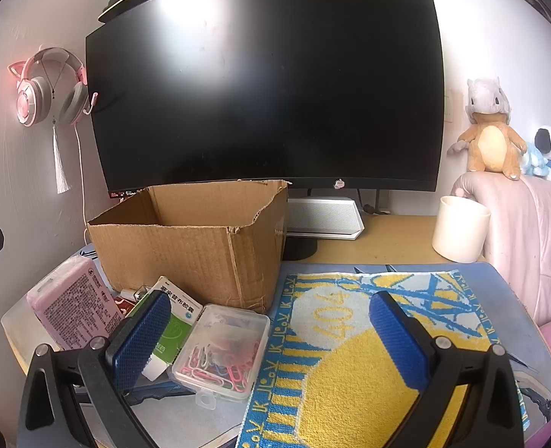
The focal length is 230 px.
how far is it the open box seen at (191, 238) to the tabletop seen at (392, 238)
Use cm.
33.1
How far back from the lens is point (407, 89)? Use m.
0.250
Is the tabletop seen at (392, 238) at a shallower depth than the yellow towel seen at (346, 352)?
No
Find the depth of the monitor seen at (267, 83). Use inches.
10.9
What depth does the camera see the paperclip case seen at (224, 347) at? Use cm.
14.0
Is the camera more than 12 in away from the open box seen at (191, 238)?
No
